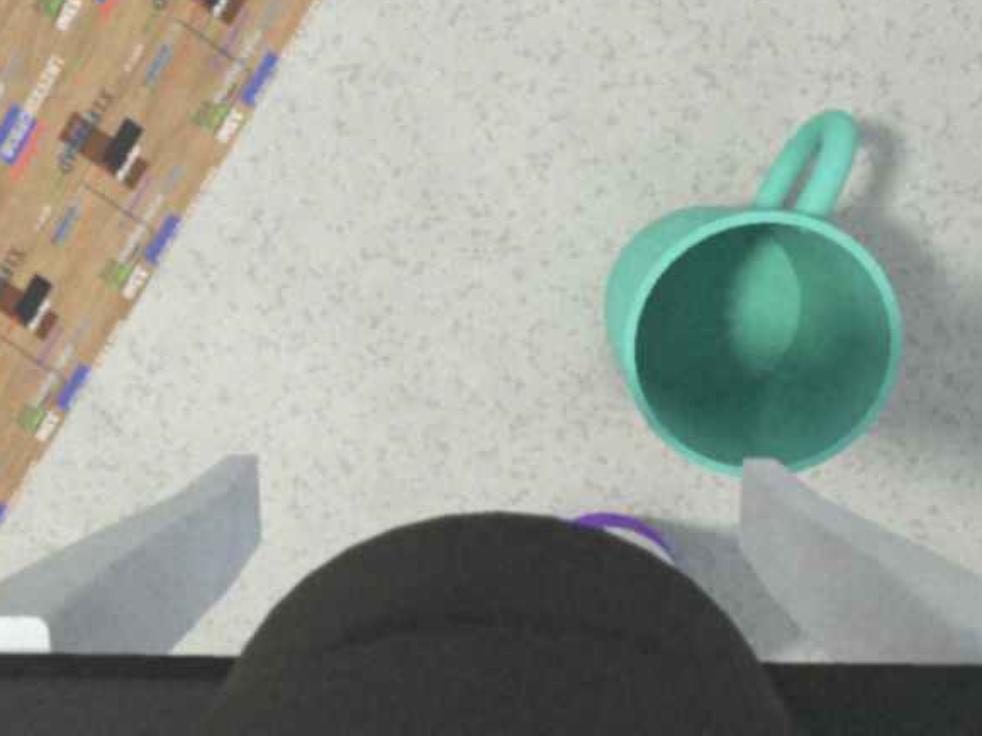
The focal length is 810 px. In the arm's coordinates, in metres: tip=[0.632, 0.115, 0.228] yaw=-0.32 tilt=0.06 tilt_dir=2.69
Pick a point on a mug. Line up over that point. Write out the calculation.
Mug: at (758, 319)
Spot straight below the gripper: (523, 345)
Gap right in the picture ≈ 0.090 m
Gap up in the picture ≈ 0.013 m
Picture right, in the arm's axes = (cos(yaw), sin(yaw)) = (cos(-0.32), sin(-0.32)) = (0.949, -0.315)
Picture up, in the arm's axes = (-sin(yaw), cos(yaw)) = (0.315, 0.949)
Move = gap right * picture right + gap up * picture up = 0.090 * (0.949, -0.315) + 0.013 * (0.315, 0.949) = (0.090, -0.016) m
Goal = tip + move = (0.632, 0.115) + (0.090, -0.016) = (0.722, 0.099) m
Distance to move = sqrt(0.090^2 + (-0.016)^2) = 0.091 m
Lined up already (within 0.02 m)? 0.091 >= 0.02, so no
